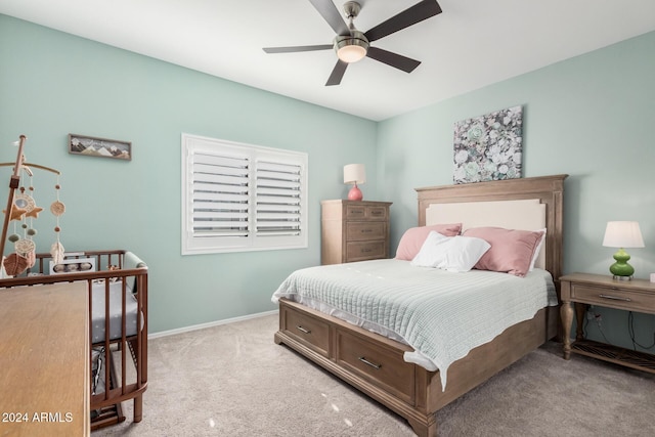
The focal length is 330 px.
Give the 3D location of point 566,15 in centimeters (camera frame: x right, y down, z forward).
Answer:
(179, -152, 246)

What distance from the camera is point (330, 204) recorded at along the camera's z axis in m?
4.30

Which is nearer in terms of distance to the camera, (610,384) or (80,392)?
(80,392)

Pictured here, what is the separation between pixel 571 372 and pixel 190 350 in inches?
122

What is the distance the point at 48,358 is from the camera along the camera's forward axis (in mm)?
604

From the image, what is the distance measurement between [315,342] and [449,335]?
1137 mm

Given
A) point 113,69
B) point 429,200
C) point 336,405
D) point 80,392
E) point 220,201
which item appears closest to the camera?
point 80,392

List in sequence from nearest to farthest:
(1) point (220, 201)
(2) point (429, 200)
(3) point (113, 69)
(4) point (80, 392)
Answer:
1. (4) point (80, 392)
2. (3) point (113, 69)
3. (1) point (220, 201)
4. (2) point (429, 200)

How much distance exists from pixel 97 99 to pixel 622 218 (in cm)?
471

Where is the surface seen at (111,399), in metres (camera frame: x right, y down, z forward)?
(-1.16, 0.97, 1.76)

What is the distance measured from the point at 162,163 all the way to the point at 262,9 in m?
1.74

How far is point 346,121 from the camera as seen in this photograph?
15.7 ft

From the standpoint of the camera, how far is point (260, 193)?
3.93m

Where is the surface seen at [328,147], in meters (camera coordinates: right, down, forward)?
(0.01, -0.98, 4.56)

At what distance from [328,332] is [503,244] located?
1.77 m

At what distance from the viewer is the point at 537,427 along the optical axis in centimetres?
186

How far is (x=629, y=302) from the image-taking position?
241 centimetres

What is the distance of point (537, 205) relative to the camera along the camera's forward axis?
324 centimetres

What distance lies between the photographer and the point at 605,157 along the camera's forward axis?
2.95 metres

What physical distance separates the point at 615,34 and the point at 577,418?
2974 millimetres

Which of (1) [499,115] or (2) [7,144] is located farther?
(1) [499,115]

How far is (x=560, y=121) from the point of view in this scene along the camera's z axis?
3.21 m

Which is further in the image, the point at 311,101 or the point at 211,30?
the point at 311,101
